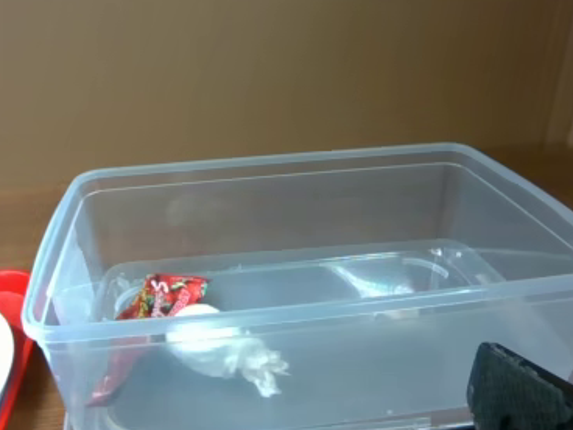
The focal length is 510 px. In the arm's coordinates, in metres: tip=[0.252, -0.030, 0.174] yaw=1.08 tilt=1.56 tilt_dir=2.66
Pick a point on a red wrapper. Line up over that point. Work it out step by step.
Red wrapper: at (161, 296)
Spot straight below the gripper: below the picture
Offset right in the picture ~ -0.059 m
Offset up in the picture ~ 0.240 m
Picture right, in the arm's axes = (cos(yaw), sin(yaw)) = (cos(1.08), sin(1.08)) = (0.471, 0.882)
Picture up, in the arm's axes = (-sin(yaw), cos(yaw)) = (-0.882, 0.471)
Move = offset right * picture right + offset up * picture up = -0.059 * (0.471, 0.882) + 0.240 * (-0.882, 0.471) = (-0.239, 0.061) m
New position = tip + move = (0.252, -0.030) + (-0.239, 0.061) = (0.013, 0.031) m
Distance to move = sqrt((-0.239)**2 + 0.061**2) = 0.247 m
Lined up before the move (within 0.02 m)? 0.247 >= 0.02, so no
